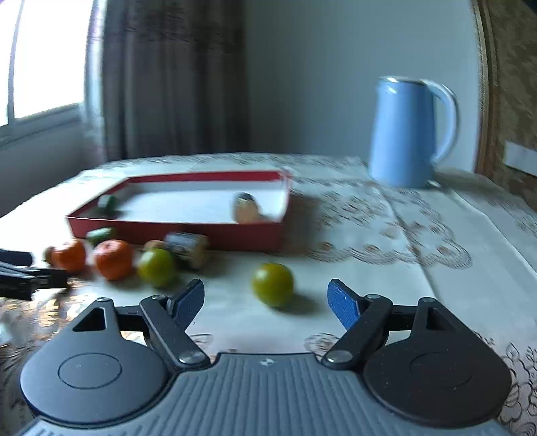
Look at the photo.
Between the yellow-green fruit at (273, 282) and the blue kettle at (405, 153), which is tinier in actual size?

The yellow-green fruit

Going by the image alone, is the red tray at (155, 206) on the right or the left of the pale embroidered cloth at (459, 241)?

Left

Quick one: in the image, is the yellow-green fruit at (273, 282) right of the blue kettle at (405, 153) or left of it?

Left

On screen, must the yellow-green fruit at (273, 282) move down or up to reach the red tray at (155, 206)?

Up

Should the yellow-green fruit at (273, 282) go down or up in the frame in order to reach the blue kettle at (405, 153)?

Up

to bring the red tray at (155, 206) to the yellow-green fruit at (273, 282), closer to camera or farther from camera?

Closer

